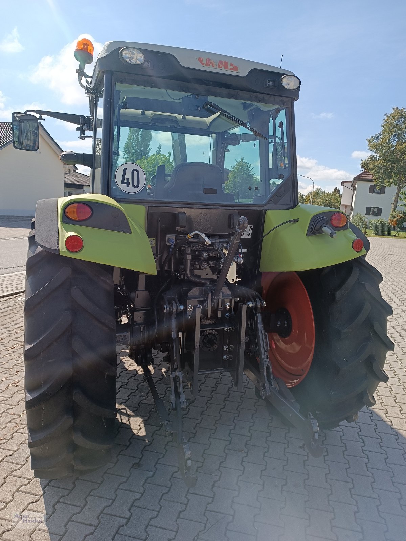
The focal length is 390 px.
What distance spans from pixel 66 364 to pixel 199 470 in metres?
1.20

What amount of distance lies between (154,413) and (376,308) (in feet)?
6.30

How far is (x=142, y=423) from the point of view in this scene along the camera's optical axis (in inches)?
120

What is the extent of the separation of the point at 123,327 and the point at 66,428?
0.87 meters

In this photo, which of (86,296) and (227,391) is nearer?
(86,296)

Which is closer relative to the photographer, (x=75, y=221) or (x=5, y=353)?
(x=75, y=221)

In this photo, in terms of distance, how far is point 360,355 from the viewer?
2.52m

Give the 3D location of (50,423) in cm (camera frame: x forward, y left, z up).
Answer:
(206, 81, -82)

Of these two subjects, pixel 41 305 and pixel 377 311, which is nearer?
pixel 41 305

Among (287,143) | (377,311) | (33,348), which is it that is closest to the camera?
(33,348)

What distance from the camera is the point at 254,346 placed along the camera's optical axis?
2.87m

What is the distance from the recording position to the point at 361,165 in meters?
40.8

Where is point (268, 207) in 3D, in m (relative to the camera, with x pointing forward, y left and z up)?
(2.97, -0.50, 0.48)

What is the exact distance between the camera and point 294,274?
9.75ft

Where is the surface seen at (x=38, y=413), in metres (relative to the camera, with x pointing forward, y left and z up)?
(2.04, 0.87, -0.76)

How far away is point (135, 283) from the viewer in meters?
2.93

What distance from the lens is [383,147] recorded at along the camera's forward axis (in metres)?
36.7

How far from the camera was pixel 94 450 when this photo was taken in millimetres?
2193

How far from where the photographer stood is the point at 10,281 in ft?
25.6

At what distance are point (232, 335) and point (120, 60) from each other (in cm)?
199

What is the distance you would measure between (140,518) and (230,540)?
51 cm

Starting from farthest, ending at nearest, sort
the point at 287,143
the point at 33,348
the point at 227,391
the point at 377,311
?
the point at 227,391
the point at 287,143
the point at 377,311
the point at 33,348

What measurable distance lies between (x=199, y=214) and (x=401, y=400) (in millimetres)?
2731
